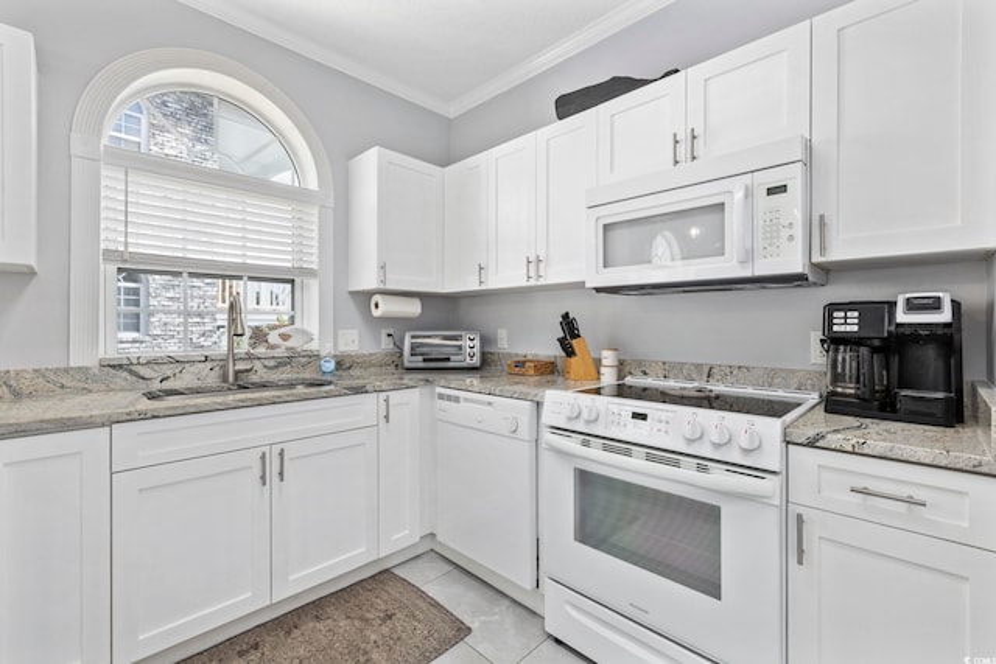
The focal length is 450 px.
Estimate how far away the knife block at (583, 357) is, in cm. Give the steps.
Endpoints: (581, 336), (581, 382)
Physical size ≈ 22.9 cm
Size in the image = 382 - 336 = 46 px
Distance = focal length · physical size / size in the image = 450 · 22.9 / 46 = 224.0 cm
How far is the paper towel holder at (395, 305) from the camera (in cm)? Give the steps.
Endpoints: (369, 305), (422, 306)
Physical size ≈ 31.3 cm
Size in the image = √((422 - 369)² + (306 - 305)²) = 53 px
Distance = focal length · physical size / size in the image = 450 · 31.3 / 53 = 265.8 cm
